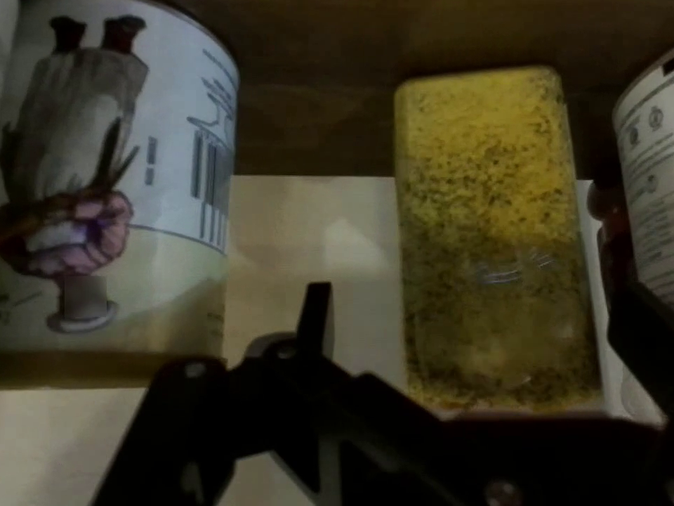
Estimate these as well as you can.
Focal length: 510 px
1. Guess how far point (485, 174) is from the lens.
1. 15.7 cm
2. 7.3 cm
1
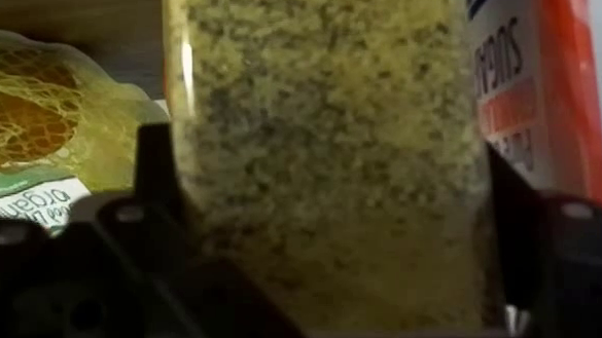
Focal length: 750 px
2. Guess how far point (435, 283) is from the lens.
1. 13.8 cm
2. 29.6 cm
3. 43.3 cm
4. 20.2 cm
1
